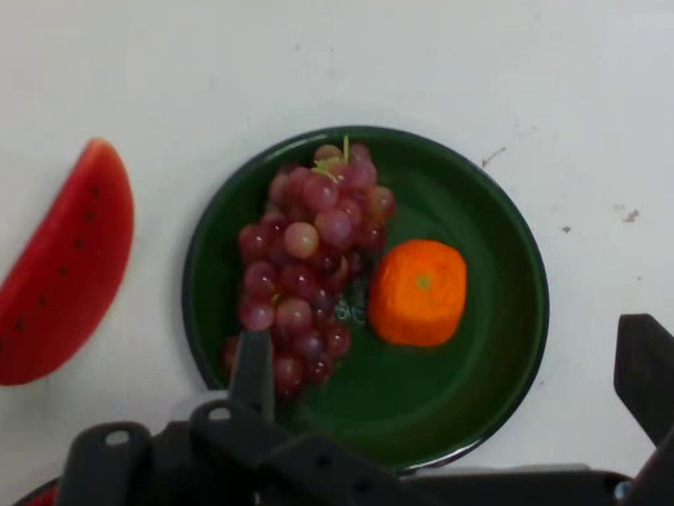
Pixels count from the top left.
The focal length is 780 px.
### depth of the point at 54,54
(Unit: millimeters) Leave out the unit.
538

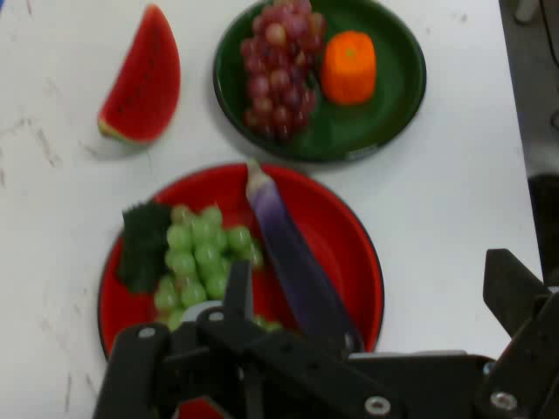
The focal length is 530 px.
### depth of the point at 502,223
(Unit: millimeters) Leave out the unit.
510

